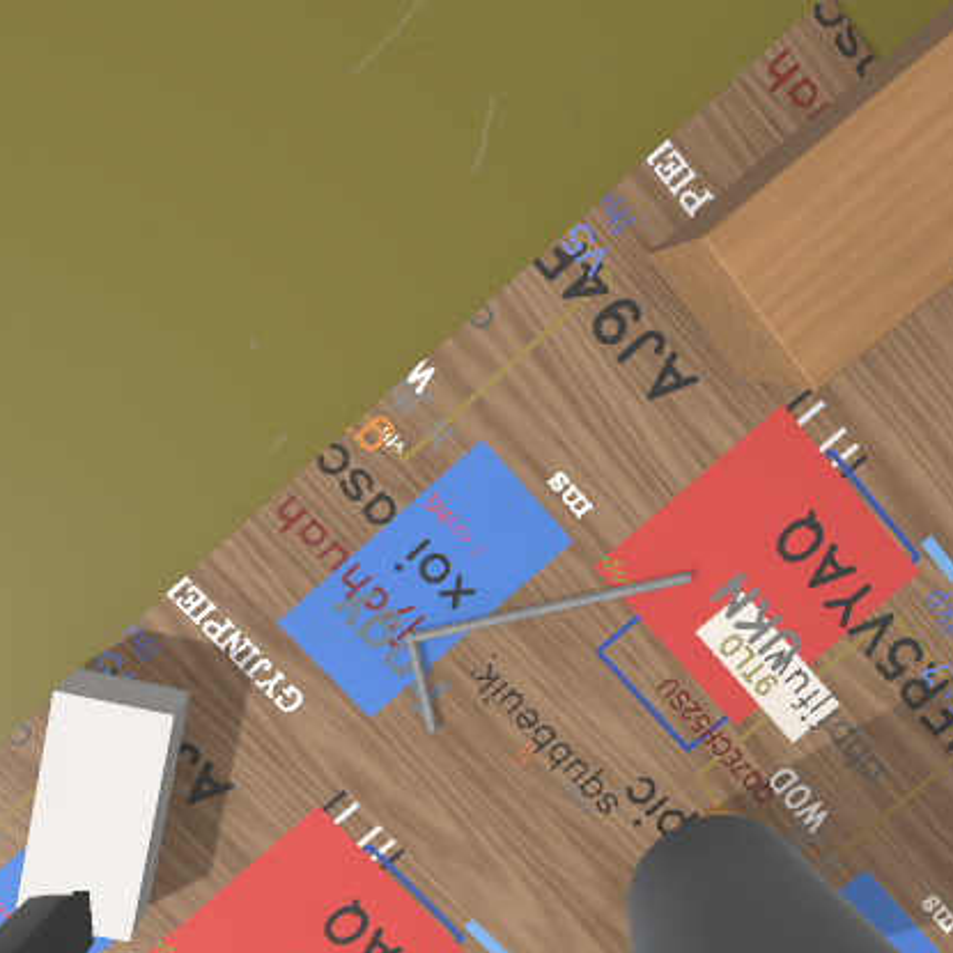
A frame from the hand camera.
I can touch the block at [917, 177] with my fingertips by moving 3.1 inches to the right, 3.7 inches up and 5.3 inches forward.
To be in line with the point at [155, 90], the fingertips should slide 3.9 inches to the left.
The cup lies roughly 5.9 inches from the fingertips.
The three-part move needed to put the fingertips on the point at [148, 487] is 4.2 inches to the left, 0.7 inches up and 7.7 inches forward.
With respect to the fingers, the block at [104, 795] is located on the left.
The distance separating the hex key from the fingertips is 7.7 inches.
